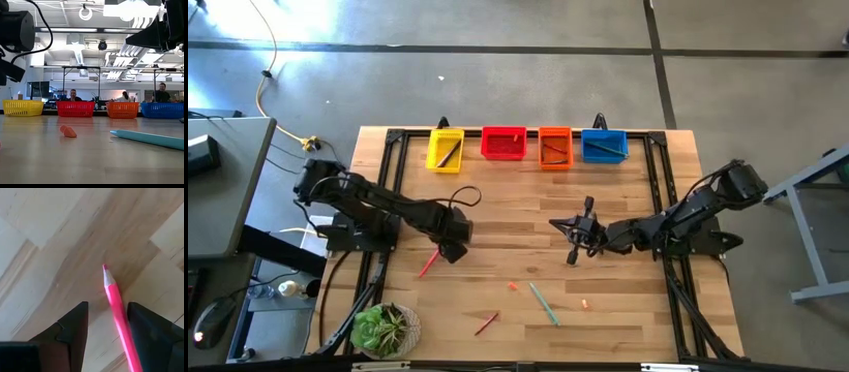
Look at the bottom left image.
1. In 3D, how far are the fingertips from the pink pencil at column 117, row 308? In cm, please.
0.8 cm
